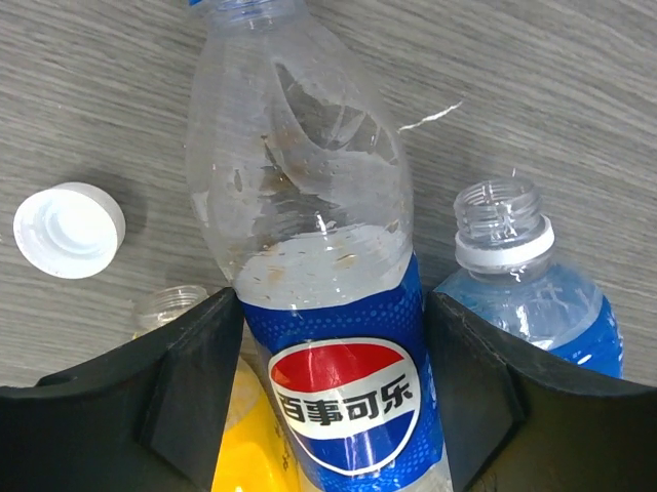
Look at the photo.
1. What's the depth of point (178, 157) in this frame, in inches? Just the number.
6.1
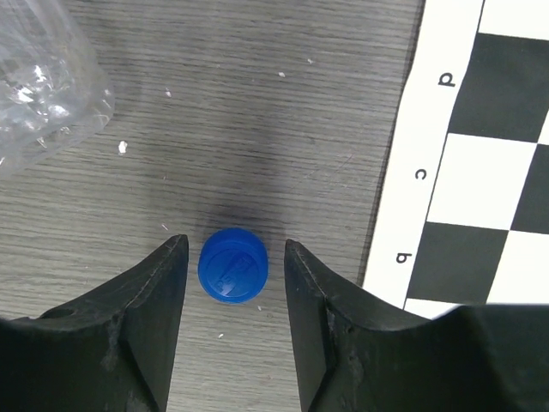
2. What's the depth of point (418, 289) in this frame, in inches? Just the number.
6.8
